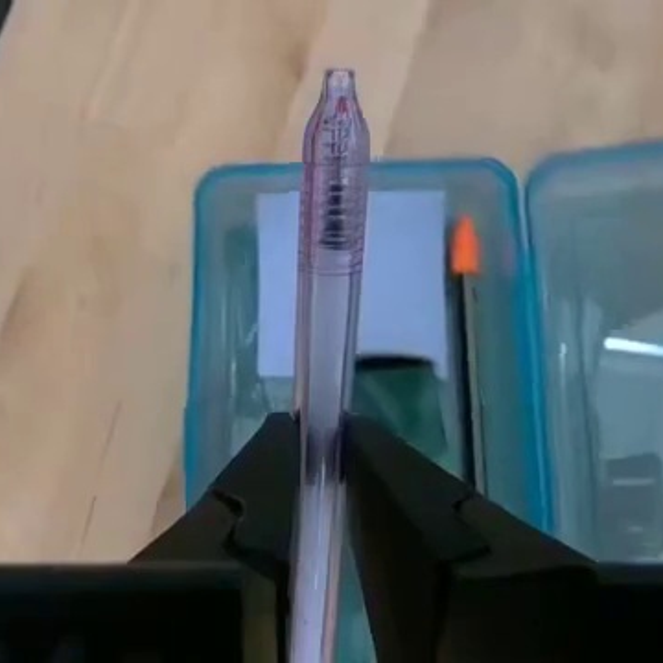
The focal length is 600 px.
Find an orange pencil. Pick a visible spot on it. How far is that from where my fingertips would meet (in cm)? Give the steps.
Where the fingertips would meet: pixel (326, 436), depth ≈ 10.9 cm
Orange pencil: pixel (465, 249), depth ≈ 24.9 cm
Forward = object depth − fingertip depth = 24.9 − 10.9 = 14.0 cm
Right of the fingertips ≈ 7.1 cm
Down from the fingertips ≈ -5.4 cm
Straight-line distance = √(forward² + right² + down²) = √(14.0² + 7.1² + (-5.4)²) = 16.6 cm
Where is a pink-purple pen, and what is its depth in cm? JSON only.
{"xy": [332, 277], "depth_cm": 10.2}
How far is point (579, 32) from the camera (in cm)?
26.7
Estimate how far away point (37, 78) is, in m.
0.284
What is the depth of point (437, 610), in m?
0.064
